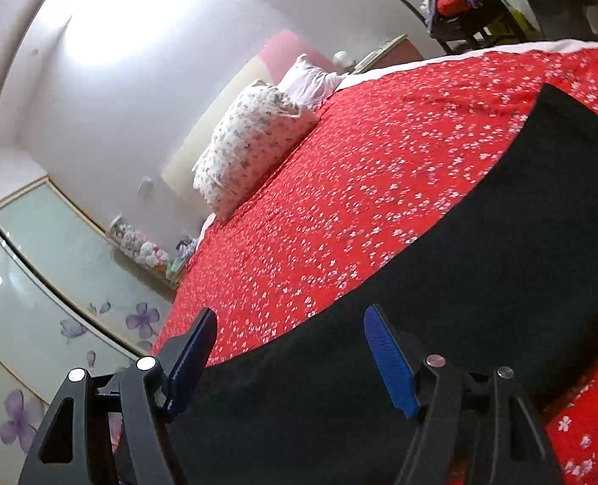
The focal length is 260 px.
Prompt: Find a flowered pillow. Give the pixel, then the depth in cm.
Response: column 249, row 145, 110.2 cm

